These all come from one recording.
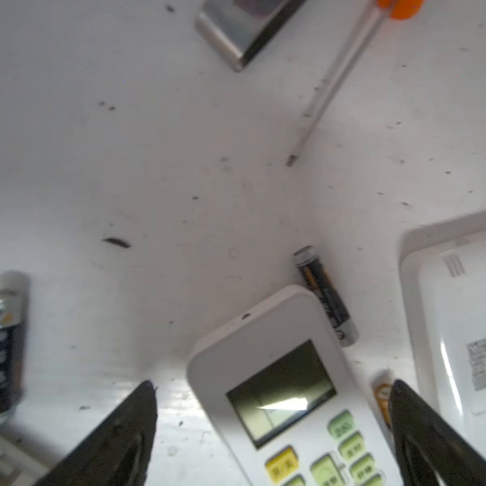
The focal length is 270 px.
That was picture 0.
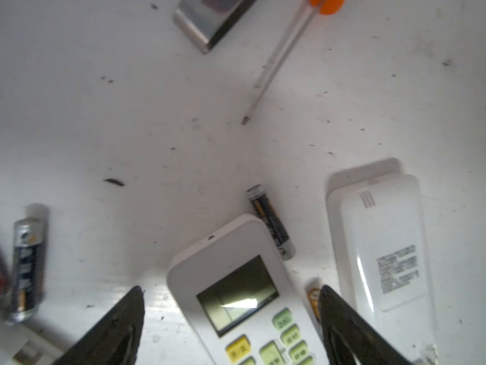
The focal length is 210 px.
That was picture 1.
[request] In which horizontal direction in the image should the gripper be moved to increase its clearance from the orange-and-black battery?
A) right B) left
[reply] A)
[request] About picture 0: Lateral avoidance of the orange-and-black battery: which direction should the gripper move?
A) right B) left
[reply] A)
